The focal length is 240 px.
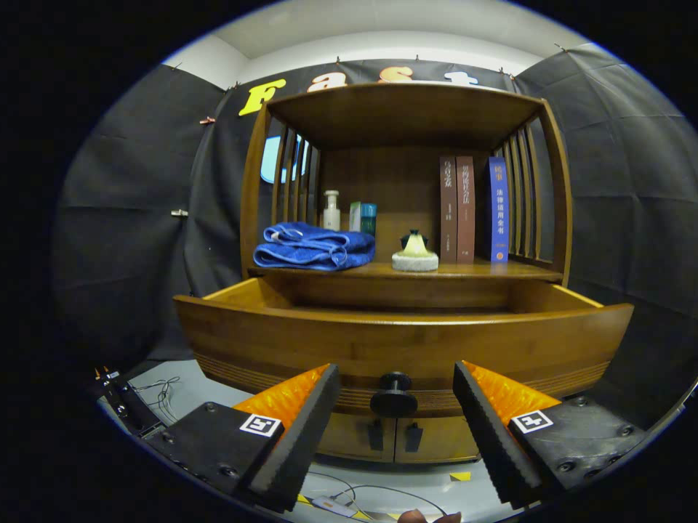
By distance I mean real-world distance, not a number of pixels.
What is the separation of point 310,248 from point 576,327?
36.5cm

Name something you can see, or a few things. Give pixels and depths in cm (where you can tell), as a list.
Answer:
- white bottle (331, 212): 58.1 cm
- folded blue towel (313, 248): 37.1 cm
- small teal box (365, 216): 55.7 cm
- countertop (478, 270)
- floor (363, 500)

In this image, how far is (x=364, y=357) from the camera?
175 mm

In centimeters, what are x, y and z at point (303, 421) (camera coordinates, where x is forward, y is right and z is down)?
(7.7, -2.4, 7.5)

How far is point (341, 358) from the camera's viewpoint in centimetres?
18.0

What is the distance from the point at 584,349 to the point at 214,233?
1.426m

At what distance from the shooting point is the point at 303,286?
0.463 meters

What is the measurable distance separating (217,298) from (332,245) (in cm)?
19.1

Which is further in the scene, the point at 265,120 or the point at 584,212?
the point at 584,212

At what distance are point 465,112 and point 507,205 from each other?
252 millimetres

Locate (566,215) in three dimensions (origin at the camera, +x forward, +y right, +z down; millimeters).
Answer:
(243, 323, -89)

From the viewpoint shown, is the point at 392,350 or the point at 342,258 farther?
the point at 342,258

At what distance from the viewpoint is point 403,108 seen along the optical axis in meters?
0.387

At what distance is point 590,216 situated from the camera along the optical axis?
509 mm

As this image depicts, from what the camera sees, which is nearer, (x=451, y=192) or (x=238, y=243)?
(x=451, y=192)

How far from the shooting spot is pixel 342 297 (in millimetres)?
450

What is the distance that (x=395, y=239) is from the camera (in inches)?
25.69

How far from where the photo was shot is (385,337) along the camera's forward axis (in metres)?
0.169
